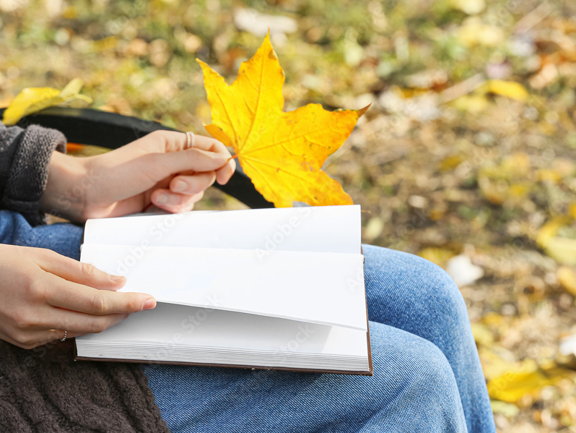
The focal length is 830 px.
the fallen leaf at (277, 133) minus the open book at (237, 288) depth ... 3.4 inches.
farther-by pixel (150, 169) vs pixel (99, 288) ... 5.5 inches.
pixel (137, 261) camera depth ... 23.1 inches.
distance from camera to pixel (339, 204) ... 25.1 inches.
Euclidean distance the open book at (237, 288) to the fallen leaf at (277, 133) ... 5.8 inches.
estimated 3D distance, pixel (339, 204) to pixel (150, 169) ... 6.4 inches.
